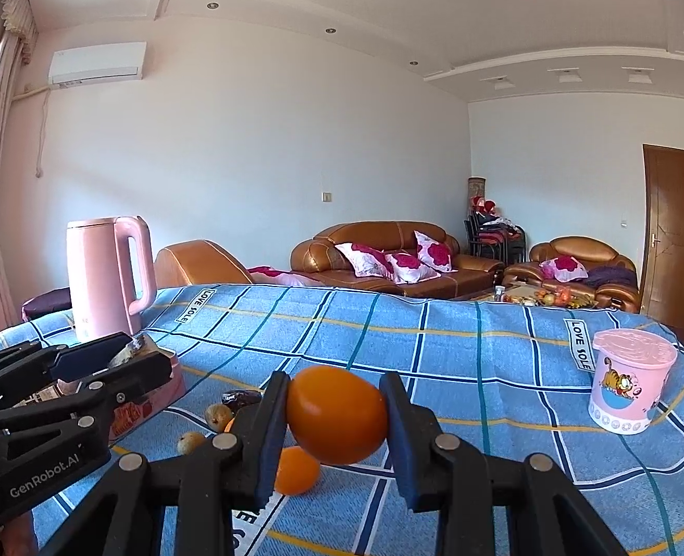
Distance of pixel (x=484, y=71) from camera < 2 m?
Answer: no
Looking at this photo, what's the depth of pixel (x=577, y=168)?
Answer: 3.03 m
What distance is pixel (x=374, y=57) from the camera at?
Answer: 3.04 m
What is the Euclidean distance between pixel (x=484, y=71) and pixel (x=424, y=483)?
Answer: 4.28 m
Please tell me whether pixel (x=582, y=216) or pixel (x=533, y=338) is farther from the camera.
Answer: pixel (x=582, y=216)
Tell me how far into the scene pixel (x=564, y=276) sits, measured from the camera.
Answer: 2.63 m
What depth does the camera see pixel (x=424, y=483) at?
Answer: 0.06 m
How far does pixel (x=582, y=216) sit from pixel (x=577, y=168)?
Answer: 0.62 m
